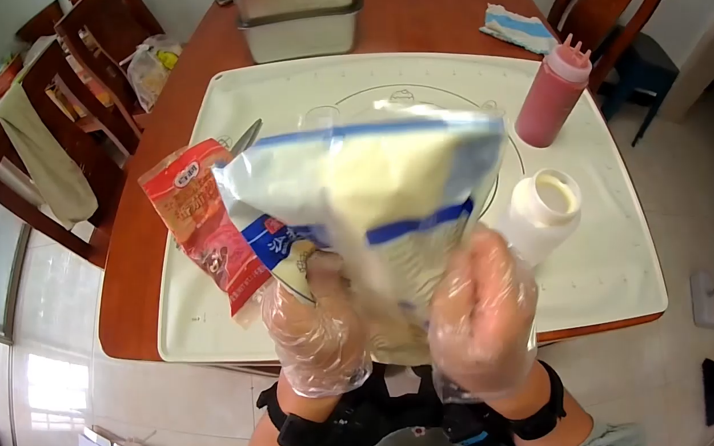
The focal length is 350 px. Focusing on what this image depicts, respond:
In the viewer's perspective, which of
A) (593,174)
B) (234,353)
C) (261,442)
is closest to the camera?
(261,442)

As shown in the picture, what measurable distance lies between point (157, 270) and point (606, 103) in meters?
1.914

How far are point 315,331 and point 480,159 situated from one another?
0.430 feet

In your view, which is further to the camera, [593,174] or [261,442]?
[593,174]

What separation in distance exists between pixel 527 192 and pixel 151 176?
483mm

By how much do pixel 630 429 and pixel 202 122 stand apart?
2.286ft

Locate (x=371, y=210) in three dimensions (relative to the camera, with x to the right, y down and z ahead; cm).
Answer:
(0.5, -0.5, 13.6)

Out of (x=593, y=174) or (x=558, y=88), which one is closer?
(x=558, y=88)

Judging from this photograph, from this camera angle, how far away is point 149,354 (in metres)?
0.371

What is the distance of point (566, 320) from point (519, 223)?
178 mm

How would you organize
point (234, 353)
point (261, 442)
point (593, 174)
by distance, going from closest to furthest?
point (261, 442) → point (234, 353) → point (593, 174)

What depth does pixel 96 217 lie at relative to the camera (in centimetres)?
87.5

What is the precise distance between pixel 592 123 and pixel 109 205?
1.225m

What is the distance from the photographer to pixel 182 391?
1.043 metres

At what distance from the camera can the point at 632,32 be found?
90.1cm

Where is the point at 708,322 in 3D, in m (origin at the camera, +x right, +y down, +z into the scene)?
(1.616, 0.409, 0.959)

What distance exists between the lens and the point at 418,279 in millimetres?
165

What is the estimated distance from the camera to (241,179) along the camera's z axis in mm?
152

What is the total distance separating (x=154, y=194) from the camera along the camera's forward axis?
0.435m

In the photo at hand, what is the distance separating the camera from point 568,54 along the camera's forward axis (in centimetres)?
34.9

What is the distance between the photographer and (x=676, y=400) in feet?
2.894

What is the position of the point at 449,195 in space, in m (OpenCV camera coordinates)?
(0.038, -0.012, 0.143)
